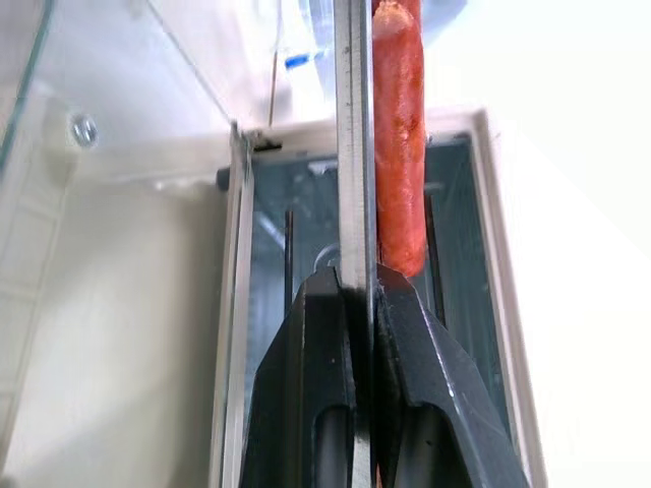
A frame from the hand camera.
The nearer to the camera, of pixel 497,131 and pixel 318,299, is pixel 318,299.
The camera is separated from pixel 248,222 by 25.9 cm.
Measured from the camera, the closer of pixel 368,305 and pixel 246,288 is pixel 368,305.
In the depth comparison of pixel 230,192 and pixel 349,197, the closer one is pixel 349,197.
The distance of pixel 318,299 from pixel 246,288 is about 18.3 cm.
